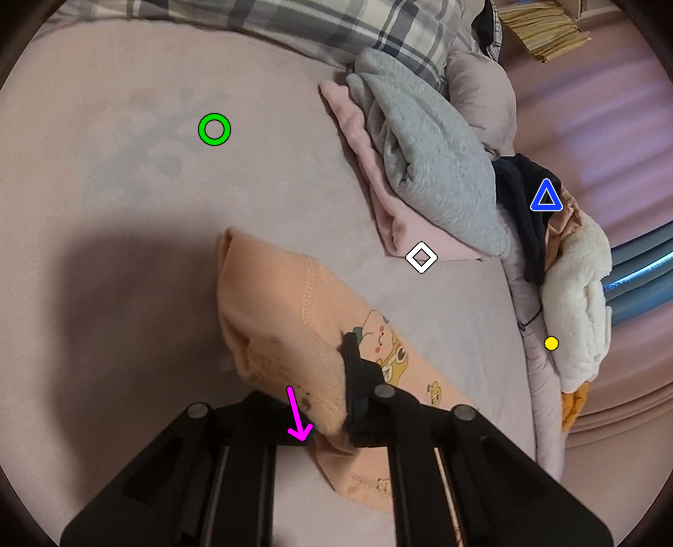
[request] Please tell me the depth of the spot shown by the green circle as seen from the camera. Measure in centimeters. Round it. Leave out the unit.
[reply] 14
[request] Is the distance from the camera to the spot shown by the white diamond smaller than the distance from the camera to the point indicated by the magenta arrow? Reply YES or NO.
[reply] NO
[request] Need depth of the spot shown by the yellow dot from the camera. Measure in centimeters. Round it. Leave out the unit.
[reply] 38
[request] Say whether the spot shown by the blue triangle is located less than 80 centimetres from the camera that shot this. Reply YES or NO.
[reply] YES
